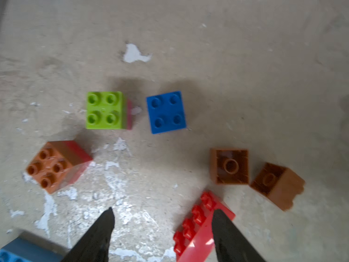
sensor-to-long red brick at (195,246) distance (centimeters): 14.3
sensor-to-blue cube at (166,112) distance (centimeters): 13.8
sensor-to-pixel (208,62) distance (centimeters): 18.1
sensor-to-pixel (324,105) distance (centimeters): 18.6
sensor-to-pixel (240,260) distance (centimeters): 6.7
sensor-to-pixel (69,169) distance (centimeters): 13.2
pixel (148,33) depth (centimeters): 17.8
